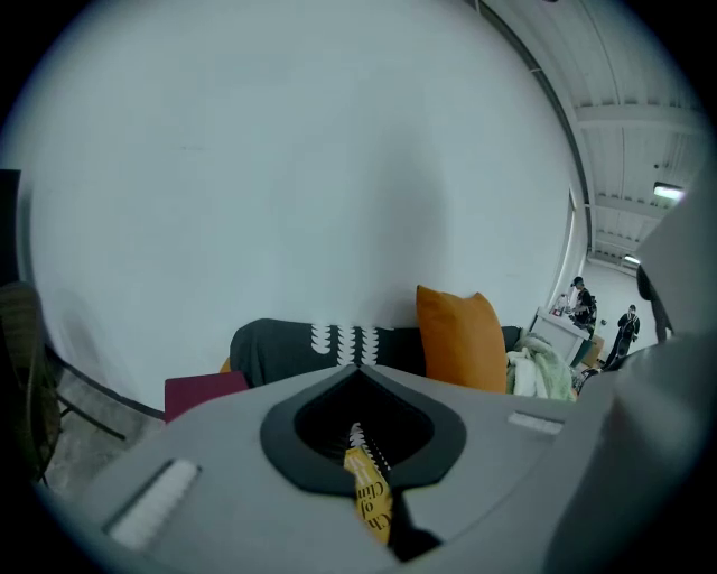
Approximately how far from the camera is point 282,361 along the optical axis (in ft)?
1.11

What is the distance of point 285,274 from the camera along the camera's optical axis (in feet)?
1.18

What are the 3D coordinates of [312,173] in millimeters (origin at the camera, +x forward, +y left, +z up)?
(315, 96, 235)

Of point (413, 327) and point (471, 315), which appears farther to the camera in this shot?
point (413, 327)

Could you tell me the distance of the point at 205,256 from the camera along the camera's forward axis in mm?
288

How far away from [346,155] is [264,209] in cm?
21.5

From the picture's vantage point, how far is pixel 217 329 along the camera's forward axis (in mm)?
335

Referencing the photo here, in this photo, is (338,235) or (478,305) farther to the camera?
(478,305)

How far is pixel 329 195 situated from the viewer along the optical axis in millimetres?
342

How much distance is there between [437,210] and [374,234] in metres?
0.21

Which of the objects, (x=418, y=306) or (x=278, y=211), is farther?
(x=418, y=306)

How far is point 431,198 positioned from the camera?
423 millimetres

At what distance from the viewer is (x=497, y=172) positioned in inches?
18.50

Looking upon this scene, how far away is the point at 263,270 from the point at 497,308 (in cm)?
100.4

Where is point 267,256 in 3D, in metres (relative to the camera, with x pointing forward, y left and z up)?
(0.337, 0.195, 0.059)

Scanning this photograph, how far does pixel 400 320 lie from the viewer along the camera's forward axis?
500 mm

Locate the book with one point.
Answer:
(371, 502)

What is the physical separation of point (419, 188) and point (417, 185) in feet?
0.04
